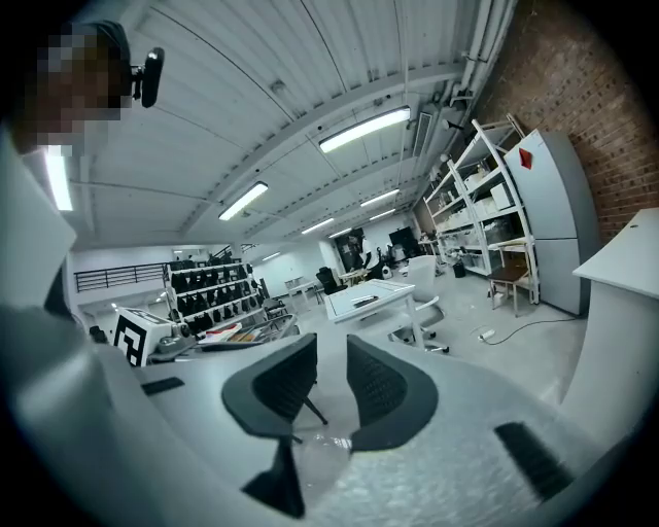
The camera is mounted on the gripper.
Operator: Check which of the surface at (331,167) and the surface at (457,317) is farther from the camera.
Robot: the surface at (331,167)
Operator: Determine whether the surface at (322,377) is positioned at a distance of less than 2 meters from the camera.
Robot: yes
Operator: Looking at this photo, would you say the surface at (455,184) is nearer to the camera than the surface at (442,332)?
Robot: no
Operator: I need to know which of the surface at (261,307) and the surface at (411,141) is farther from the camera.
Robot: the surface at (261,307)
